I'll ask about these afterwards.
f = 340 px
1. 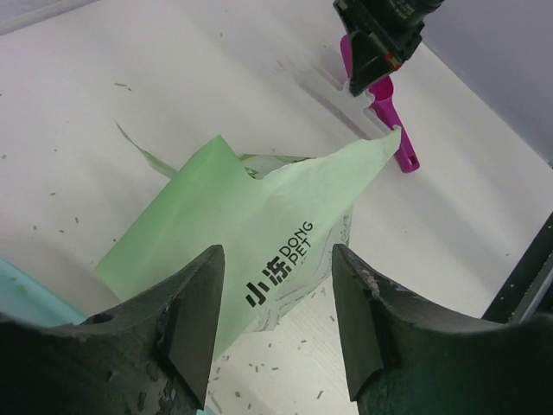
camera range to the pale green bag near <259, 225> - 20.5 cm
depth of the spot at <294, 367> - 37.9 cm
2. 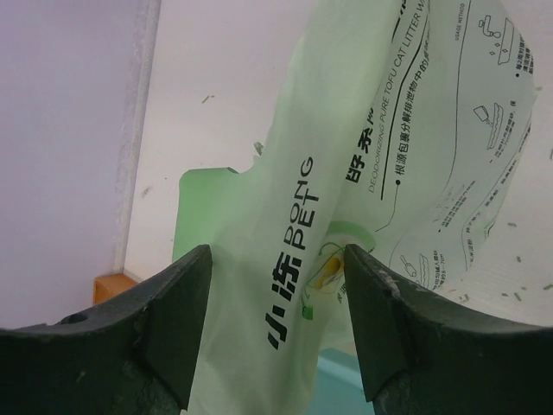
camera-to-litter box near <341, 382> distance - 23.3 cm
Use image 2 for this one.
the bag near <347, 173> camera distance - 11.4 cm
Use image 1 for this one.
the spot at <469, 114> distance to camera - 58.6 cm
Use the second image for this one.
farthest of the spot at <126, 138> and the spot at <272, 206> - the spot at <126, 138>
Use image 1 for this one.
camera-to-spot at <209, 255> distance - 12.6 cm
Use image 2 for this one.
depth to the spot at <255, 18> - 39.0 cm
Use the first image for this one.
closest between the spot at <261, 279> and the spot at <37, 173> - the spot at <261, 279>
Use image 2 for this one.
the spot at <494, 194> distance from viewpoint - 18.8 cm
